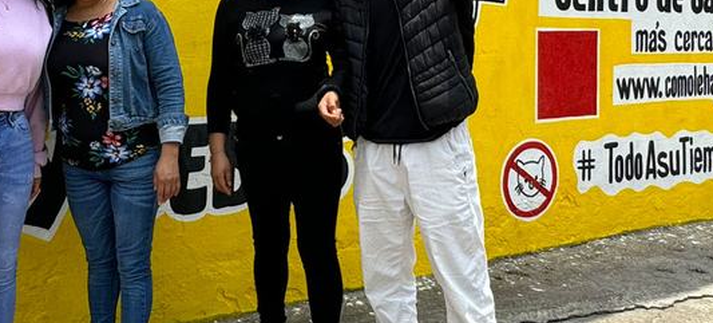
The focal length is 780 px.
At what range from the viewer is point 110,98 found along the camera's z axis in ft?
8.14

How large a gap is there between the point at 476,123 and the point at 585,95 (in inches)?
34.6

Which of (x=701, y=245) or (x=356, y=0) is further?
(x=701, y=245)

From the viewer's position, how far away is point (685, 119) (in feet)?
18.3

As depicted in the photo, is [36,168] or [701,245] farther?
[701,245]

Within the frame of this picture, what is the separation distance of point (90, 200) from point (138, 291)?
36 centimetres

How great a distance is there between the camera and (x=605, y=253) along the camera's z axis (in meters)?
4.94

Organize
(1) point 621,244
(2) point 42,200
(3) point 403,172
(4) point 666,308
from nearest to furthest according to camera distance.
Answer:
1. (3) point 403,172
2. (2) point 42,200
3. (4) point 666,308
4. (1) point 621,244

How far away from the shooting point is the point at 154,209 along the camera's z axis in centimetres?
266

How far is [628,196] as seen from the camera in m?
5.32

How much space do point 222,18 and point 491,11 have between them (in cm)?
214

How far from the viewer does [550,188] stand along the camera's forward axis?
16.0ft

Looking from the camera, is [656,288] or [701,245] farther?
[701,245]

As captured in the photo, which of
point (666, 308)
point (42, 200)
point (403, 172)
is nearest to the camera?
point (403, 172)

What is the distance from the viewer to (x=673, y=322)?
392cm

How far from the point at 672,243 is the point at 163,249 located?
10.8 feet

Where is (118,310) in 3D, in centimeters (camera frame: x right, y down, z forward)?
(-103, 64, 328)

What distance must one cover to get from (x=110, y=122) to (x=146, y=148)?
163mm

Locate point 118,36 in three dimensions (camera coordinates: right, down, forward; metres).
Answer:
(-0.79, -0.41, 2.48)

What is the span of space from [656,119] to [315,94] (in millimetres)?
3404

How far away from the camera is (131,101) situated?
8.20 feet

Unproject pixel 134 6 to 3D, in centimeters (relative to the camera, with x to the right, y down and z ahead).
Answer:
(-75, -53, 253)

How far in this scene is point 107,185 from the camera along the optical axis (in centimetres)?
261
